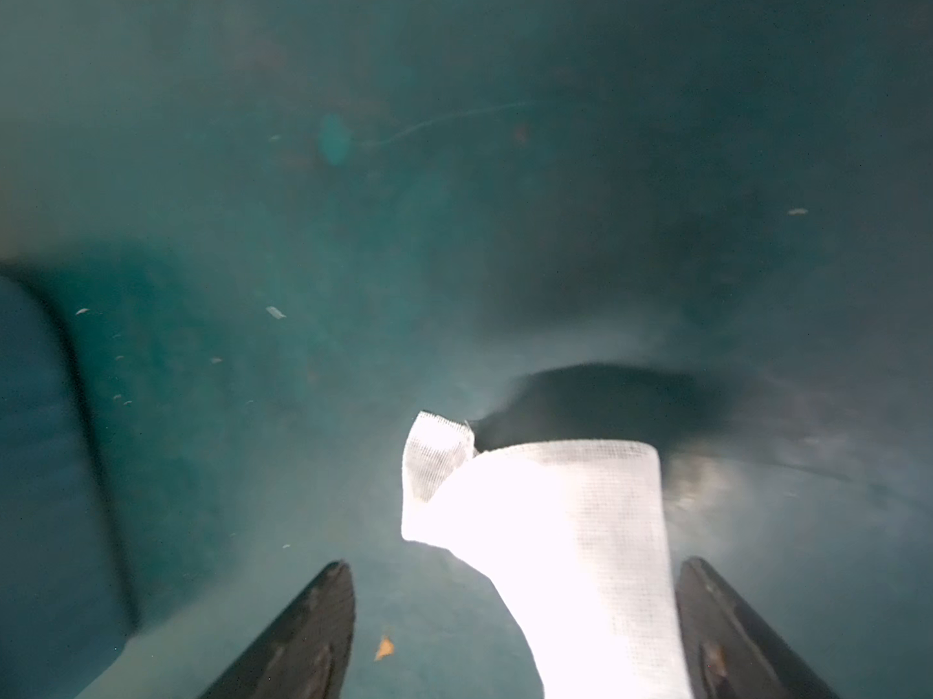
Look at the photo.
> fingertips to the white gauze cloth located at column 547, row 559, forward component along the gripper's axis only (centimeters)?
2
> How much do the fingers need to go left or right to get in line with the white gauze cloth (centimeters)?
right 1
